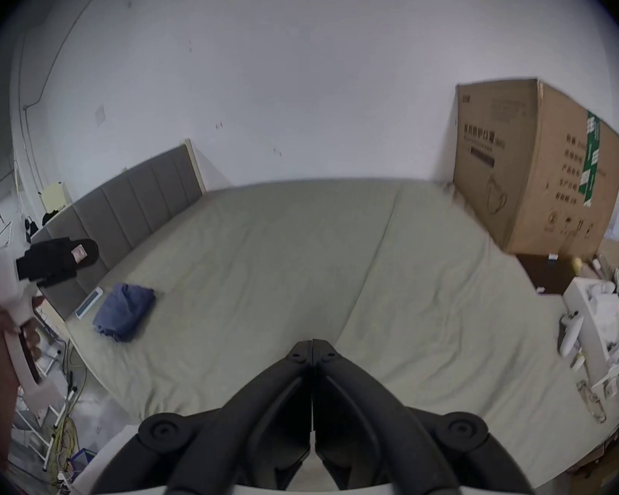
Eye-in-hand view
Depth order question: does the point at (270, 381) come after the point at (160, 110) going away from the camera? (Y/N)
N
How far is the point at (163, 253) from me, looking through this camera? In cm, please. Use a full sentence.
The estimated depth of the point at (163, 253) from the camera is 72.0 cm.
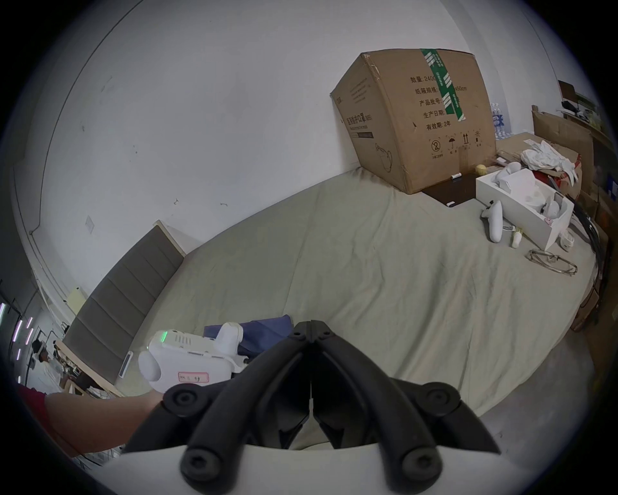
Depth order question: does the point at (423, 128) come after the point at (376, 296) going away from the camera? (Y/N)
Y
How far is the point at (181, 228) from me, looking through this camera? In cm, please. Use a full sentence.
The estimated depth of the point at (181, 228) from the camera is 120.6 cm.
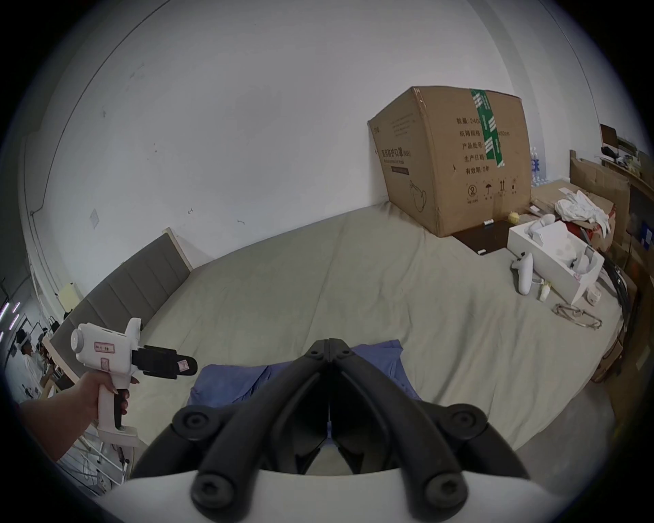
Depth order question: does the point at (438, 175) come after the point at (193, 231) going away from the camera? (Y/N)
N
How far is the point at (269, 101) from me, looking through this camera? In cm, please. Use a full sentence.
The estimated depth of the point at (269, 101) from the camera is 80.7 cm.
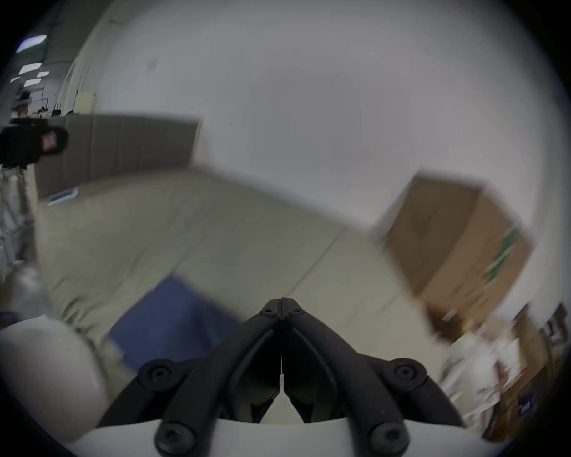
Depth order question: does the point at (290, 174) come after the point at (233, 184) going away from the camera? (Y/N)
Y
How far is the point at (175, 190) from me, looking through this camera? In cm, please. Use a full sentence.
The estimated depth of the point at (175, 190) from the camera is 63.7 cm.
